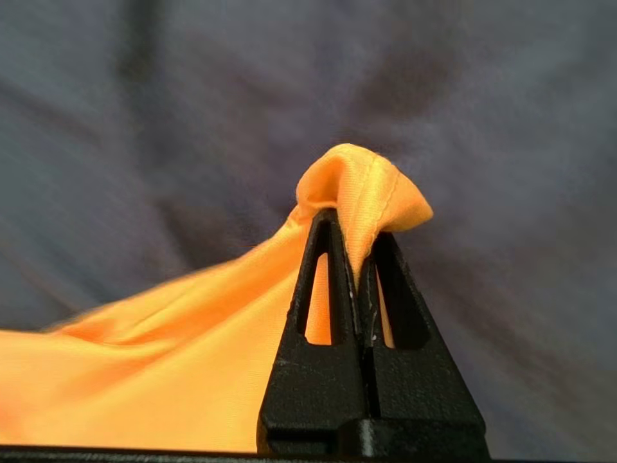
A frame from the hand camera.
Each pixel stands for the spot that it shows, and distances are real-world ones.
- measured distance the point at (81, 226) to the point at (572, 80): 212 millimetres
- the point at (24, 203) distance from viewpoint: 208 millimetres
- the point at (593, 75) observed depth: 132 millimetres
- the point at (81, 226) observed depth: 198 millimetres
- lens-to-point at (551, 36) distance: 135 millimetres
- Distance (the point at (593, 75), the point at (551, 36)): 19 millimetres
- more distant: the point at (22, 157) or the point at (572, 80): the point at (22, 157)
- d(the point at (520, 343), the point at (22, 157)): 241 millimetres
